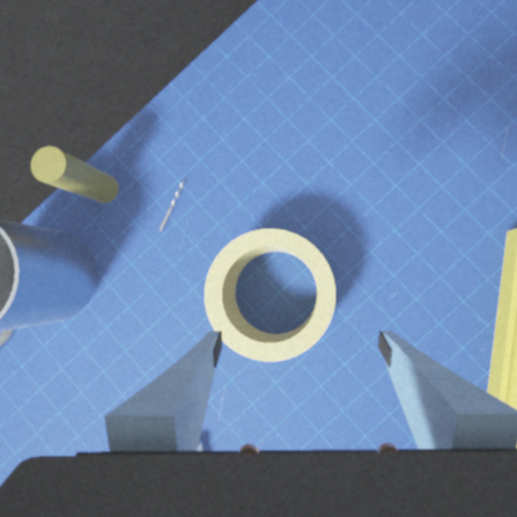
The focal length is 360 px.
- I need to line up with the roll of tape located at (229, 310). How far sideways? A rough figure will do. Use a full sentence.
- In the left-right direction, the roll of tape is displaced from the claw by 5 centimeters left.
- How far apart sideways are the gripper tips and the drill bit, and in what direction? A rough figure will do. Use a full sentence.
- Compared with the fingertips, the drill bit sits off to the side by 11 centimeters left.
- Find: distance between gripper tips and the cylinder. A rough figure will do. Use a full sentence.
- Right now, the cylinder is 24 centimeters from the gripper tips.
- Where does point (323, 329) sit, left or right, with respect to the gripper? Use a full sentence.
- Relative to the gripper, point (323, 329) is on the right.
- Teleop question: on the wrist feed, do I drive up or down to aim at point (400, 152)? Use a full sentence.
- In the gripper's camera frame, the direction toward point (400, 152) is up.
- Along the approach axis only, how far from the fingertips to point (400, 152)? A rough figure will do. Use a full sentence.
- Looking down the gripper's axis, the fingertips are behind point (400, 152) by 20 centimeters.
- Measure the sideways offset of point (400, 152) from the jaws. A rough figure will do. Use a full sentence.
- The lateral offset of point (400, 152) from the gripper fingertips is 10 centimeters right.
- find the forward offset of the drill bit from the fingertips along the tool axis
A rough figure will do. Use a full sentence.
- Along where the gripper points, the separation between its tips and the drill bit is 20 centimeters.
